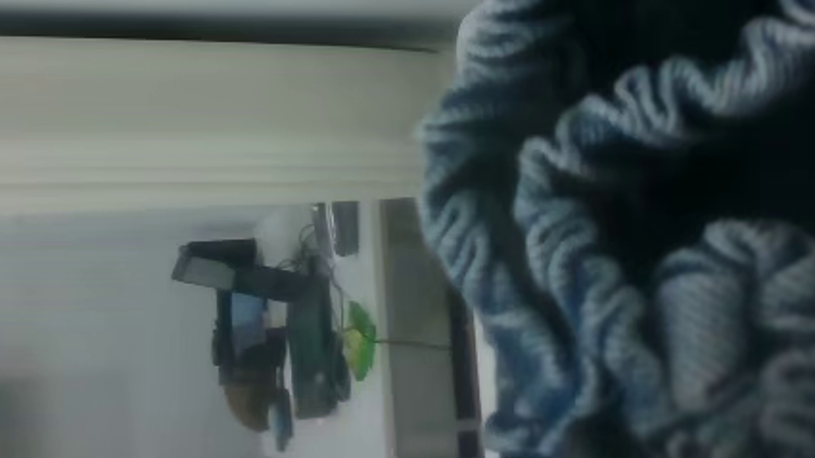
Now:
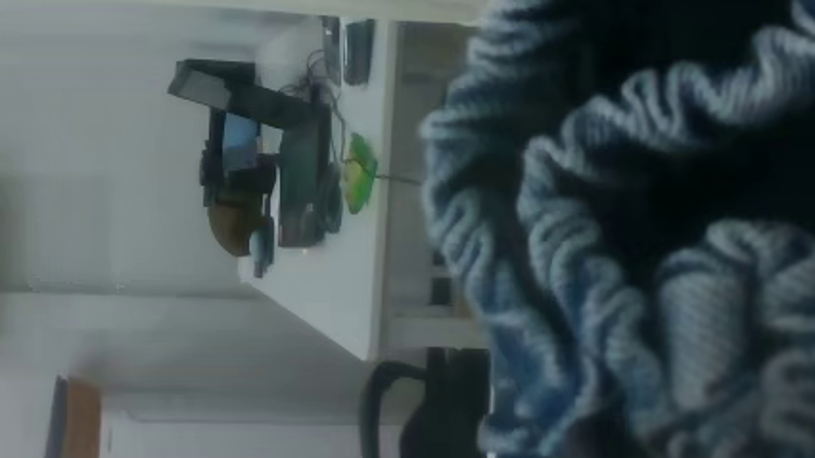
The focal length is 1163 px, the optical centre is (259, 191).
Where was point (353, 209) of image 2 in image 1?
[359, 376]
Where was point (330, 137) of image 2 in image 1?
[330, 306]
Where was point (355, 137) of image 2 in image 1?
[353, 305]
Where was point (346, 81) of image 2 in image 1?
[337, 253]
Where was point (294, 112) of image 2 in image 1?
[295, 284]
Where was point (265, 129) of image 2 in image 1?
[271, 303]
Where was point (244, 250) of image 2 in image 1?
[263, 425]
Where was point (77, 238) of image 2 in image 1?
[99, 431]
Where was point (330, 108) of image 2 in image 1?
[328, 278]
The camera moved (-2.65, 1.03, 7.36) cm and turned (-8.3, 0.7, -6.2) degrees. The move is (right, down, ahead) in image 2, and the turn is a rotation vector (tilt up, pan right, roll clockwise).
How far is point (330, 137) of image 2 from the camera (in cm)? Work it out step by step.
In image 1: (330, 306)
Lens distortion: small
Corrected for the turn = (330, 306) rotated by (8.3, -0.7, 6.2) degrees = (312, 144)
Parallax in x = 312 - 330 = -18 px
Pixels from centre = 312 - 259 = 53 px
Depth = (focal length × move right - pixels from centre × move ahead) / parallax = (1163 × (-2.65) - 53 × 7.36) / (-18) = (-3081.95 - 390.08) / (-18) = -3472.03 / (-18) = 192.9 cm
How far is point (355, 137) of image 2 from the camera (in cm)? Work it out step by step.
In image 1: (353, 305)
Lens distortion: small
Corrected for the turn = (353, 305) rotated by (8.3, -0.7, 6.2) degrees = (335, 145)
Parallax in x = 335 - 355 = -20 px
Pixels from centre = 335 - 259 = 76 px
Depth = (focal length × move right - pixels from centre × move ahead) / parallax = (1163 × (-2.65) - 76 × 7.36) / (-20) = (-3081.95 - 559.36) / (-20) = -3641.31 / (-20) = 182.1 cm
